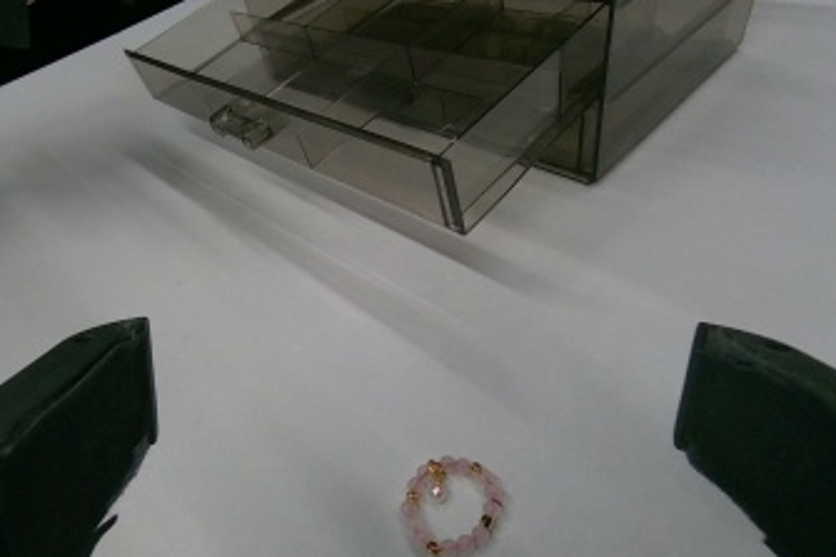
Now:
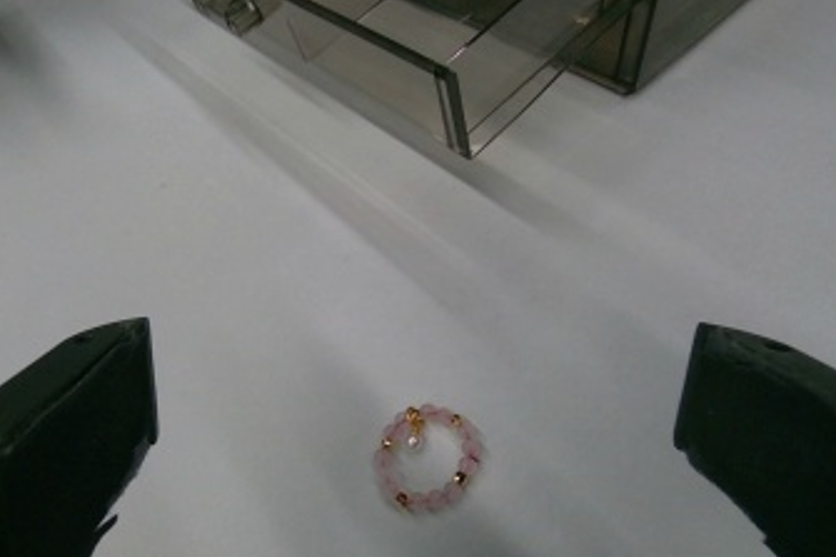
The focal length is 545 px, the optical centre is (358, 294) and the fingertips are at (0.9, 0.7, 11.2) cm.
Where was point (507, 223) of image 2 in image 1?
[501, 293]
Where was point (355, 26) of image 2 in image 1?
[359, 131]
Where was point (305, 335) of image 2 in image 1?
[322, 404]
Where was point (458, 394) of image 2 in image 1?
[475, 445]
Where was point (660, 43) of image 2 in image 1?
[611, 141]
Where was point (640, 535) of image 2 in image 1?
out of view
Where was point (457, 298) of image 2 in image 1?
[464, 360]
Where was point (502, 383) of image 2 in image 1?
[515, 431]
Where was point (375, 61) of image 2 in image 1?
[377, 158]
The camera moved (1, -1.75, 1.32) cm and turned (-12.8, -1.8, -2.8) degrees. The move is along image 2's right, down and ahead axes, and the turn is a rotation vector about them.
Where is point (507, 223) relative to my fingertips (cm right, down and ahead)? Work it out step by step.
In image 1: (501, 293)
Lens distortion: small
Without the rotation = (501, 293) rotated by (12.8, 1.8, 2.8) degrees = (526, 176)
Parallax in y = 176 − 223 = -47 px
Pixels from centre = 176 − 294 = -118 px
Depth = (focal length × move down − pixels from centre × move ahead) / parallax = (545 × (-1.75) − (-118) × 1.32) / (-47) = (-953.75 − (-155.76)) / (-47) = -797.99 / (-47) = 17.0 cm
Right of the camera = (x − centre x) × depth / focal length = (507 − 358) × 17.0 / 545 = 4.6 cm
Down from the camera = (y − centre y) × depth / focal length = (223 − 294) × 17.0 / 545 = -2.2 cm
Offset = (right, down, depth) − fingertips = (4.6, -2.2, 17.0) − (0.9, 0.7, 11.2) = (3.7, -2.9, 5.8) cm
Between the fingers? no
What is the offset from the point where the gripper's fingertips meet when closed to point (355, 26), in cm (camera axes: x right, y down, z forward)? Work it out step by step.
In image 1: (359, 131)
Lens distortion: small
Without the rotation = (359, 131) rotated by (12.8, 1.8, 2.8) degrees = (389, -13)
Parallax in y = -13 − 26 = -39 px
Pixels from centre = -13 − 294 = -307 px
Depth = (focal length × move down − pixels from centre × move ahead) / parallax = (545 × (-1.75) − (-307) × 1.32) / (-39) = (-953.75 − (-405.24)) / (-39) = -548.51 / (-39) = 14.1 cm
Right of the camera = (x − centre x) × depth / focal length = (355 − 358) × 14.1 / 545 = -0.1 cm
Down from the camera = (y − centre y) × depth / focal length = (26 − 294) × 14.1 / 545 = -6.9 cm
Offset = (right, down, depth) − fingertips = (-0.1, -6.9, 14.1) − (0.9, 0.7, 11.2) = (-1.0, -7.6, 2.9) cm
Between the fingers? no
